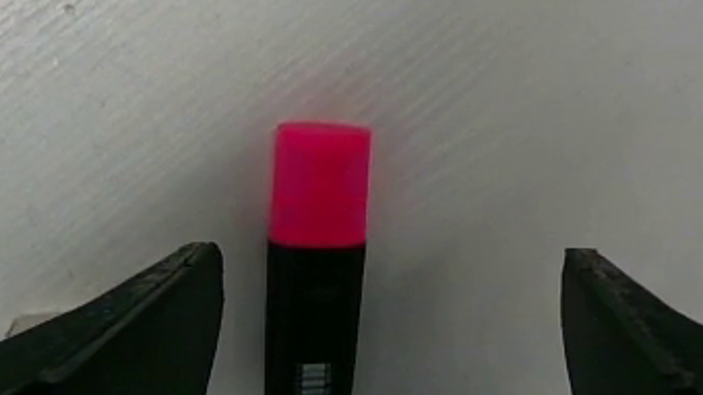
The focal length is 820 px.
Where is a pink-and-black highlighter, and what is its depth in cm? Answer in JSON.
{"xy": [319, 191], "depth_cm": 22.0}
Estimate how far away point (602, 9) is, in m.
0.249
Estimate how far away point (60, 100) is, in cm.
21.3
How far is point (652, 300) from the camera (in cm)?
11.3
